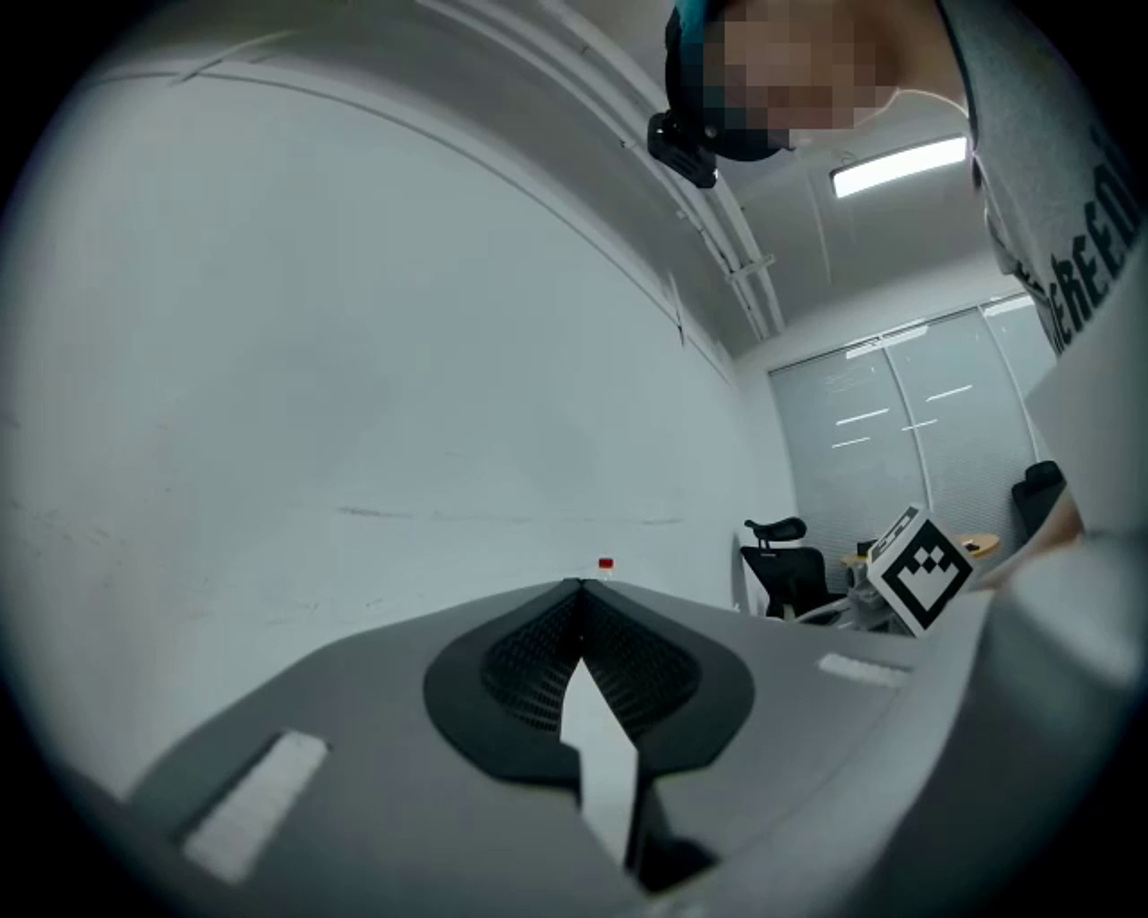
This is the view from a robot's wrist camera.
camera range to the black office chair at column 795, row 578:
1.13 m
